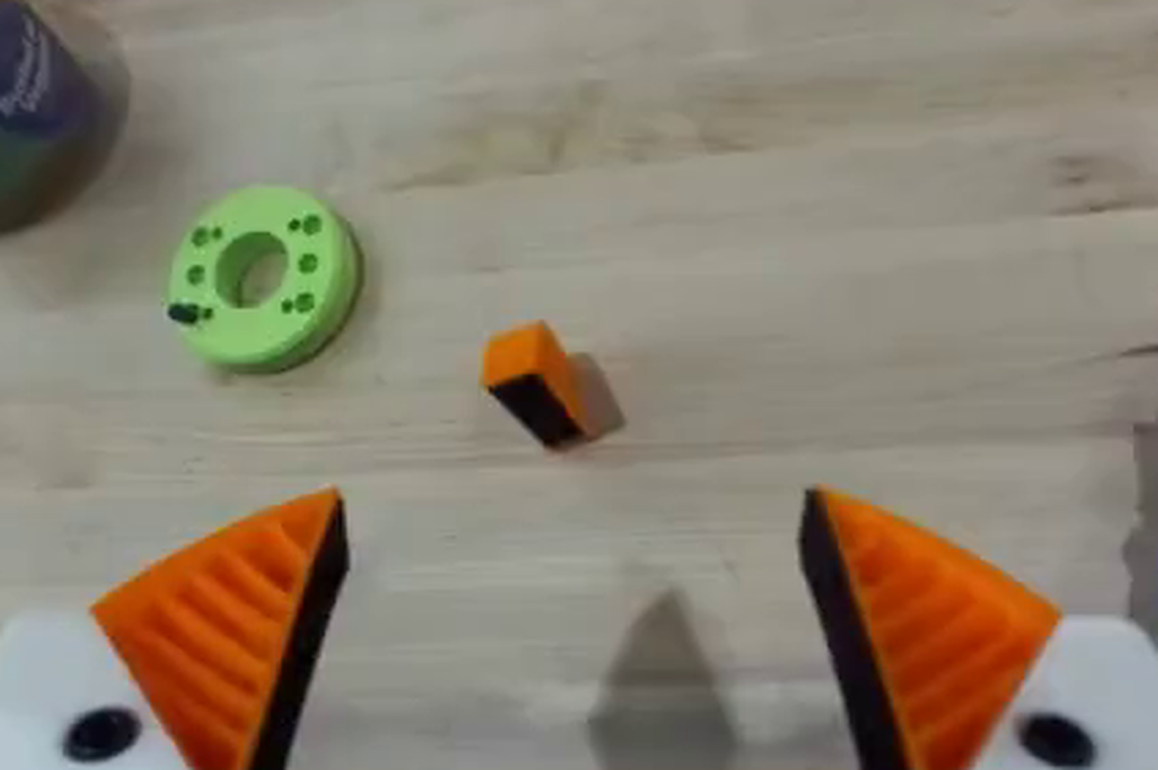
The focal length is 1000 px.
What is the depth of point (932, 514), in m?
0.378
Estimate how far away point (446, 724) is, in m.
0.404
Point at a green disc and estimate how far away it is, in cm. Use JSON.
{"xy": [266, 236], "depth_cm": 46.2}
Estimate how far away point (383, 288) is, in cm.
46.0
